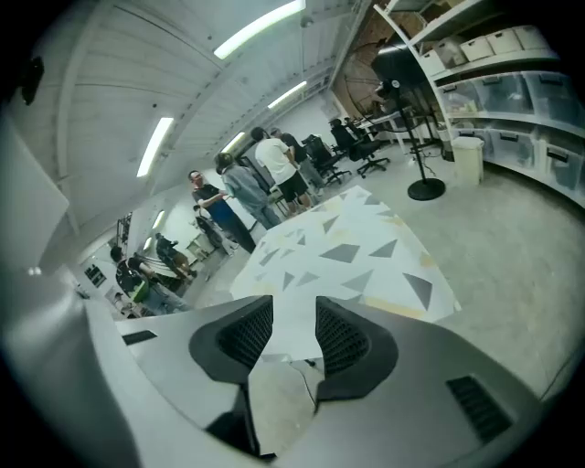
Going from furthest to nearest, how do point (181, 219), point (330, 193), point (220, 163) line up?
point (181, 219)
point (330, 193)
point (220, 163)

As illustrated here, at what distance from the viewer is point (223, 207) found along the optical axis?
2.06 meters

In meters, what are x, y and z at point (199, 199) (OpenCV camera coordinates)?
(-1.432, -0.450, 1.846)

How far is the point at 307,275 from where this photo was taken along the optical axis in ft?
1.25

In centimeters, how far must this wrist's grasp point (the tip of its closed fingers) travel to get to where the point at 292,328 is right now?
23.8

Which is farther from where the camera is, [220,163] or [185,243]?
[185,243]

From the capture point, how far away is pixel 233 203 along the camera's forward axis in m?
4.10

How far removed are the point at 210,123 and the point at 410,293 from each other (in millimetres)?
4195

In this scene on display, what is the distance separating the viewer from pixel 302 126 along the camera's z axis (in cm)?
419.8

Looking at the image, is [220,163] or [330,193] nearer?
[220,163]

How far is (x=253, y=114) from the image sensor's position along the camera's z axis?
3267 millimetres

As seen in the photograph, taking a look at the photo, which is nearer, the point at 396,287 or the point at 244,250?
the point at 396,287

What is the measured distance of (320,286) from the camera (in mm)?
322

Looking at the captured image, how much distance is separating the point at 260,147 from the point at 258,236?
83.56 inches

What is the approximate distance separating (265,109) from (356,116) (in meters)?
2.81

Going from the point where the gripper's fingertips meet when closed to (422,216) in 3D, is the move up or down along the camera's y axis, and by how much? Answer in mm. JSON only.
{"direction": "up", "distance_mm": 170}

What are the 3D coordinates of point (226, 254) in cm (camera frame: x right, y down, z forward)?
(-206.3, 76.6, 393.3)

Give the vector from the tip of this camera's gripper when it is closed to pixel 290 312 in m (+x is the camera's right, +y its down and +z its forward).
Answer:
(-0.003, 0.152, 0.207)

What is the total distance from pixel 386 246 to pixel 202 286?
414.6 centimetres

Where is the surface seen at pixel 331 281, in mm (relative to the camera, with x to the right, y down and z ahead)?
(89, 124, 316)

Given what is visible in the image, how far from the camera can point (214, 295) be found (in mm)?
2318

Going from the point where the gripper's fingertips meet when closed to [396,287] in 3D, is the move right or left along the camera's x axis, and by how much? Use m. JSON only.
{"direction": "right", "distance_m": 0.194}

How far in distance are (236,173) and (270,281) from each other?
4.797ft

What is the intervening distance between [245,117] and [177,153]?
2.14m

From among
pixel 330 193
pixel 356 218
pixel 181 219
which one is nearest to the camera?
pixel 356 218

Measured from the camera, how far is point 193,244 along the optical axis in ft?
13.87

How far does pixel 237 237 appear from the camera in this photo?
7.126 ft
